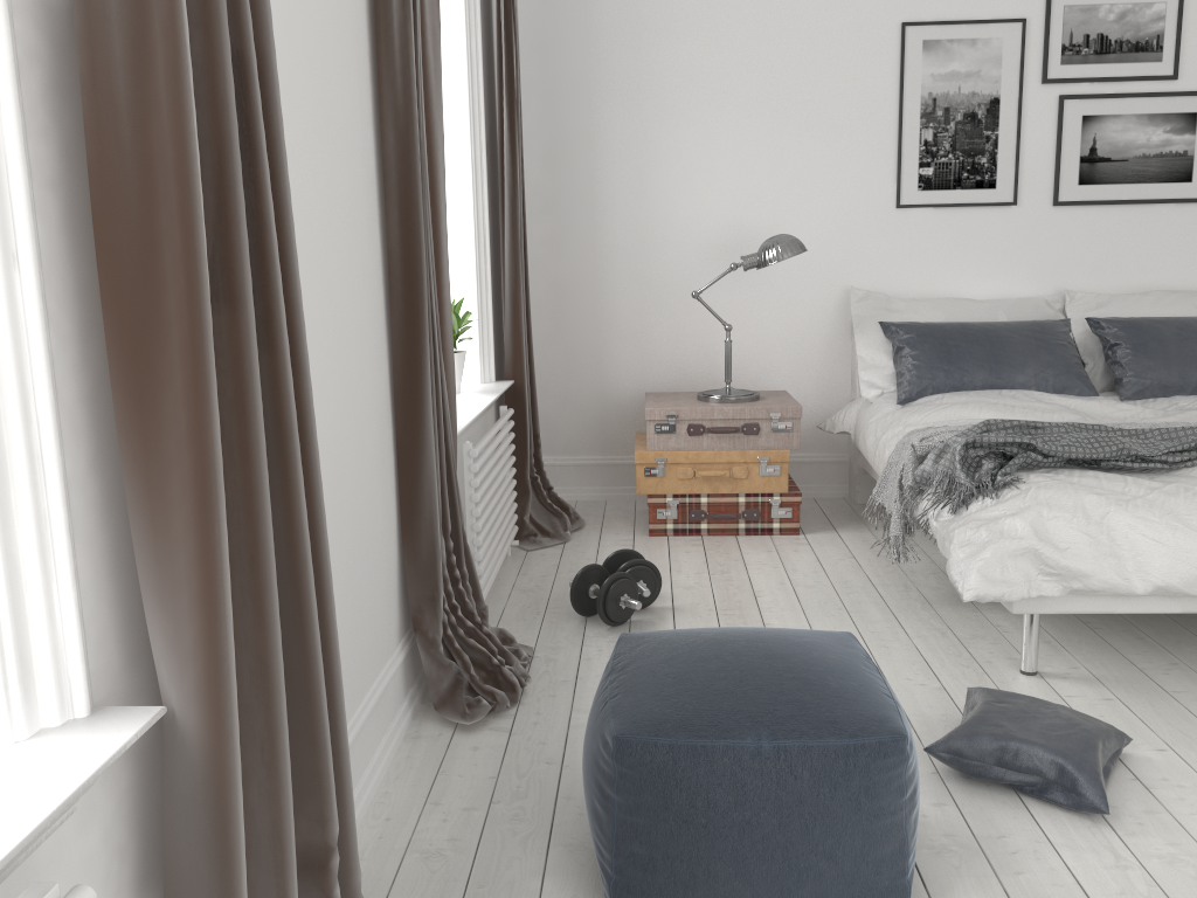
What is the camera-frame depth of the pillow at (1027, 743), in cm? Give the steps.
Opposite edges: (925, 747), (1108, 807)
True size across the line of sight ≈ 44.0 cm
Apparent size = √((1108 − 925)² + (807 − 747)²) = 193 px
Focal length ≈ 1040 px
Distance = focal length × true size / apparent size = 1040 × 44.0 / 193 = 237.1 cm
